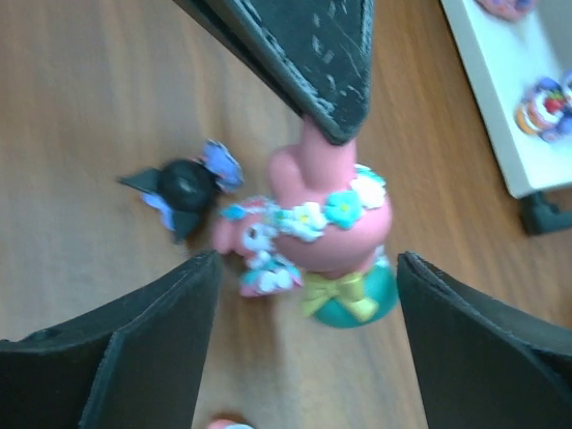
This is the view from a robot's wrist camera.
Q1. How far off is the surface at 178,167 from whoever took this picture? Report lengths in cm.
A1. 23.6 centimetres.

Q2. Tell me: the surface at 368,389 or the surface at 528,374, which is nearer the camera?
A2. The surface at 528,374.

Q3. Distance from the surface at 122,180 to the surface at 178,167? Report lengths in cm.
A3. 3.3 centimetres.

